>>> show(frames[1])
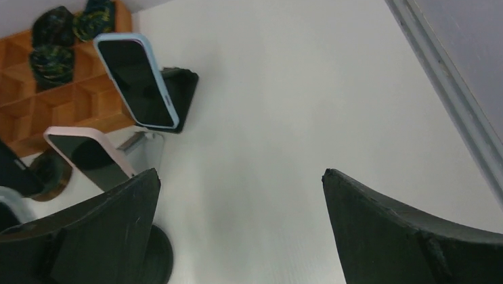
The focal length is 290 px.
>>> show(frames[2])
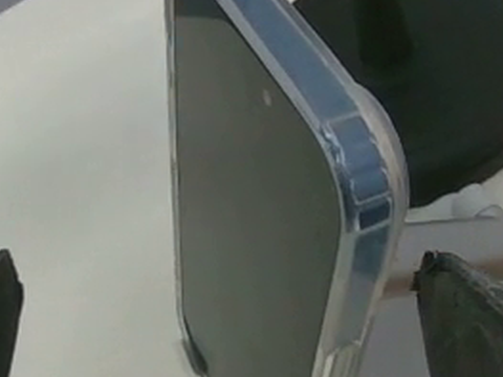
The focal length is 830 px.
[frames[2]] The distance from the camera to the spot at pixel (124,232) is 323mm.
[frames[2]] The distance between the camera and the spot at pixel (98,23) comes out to 392mm.
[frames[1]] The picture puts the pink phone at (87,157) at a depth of 355mm.
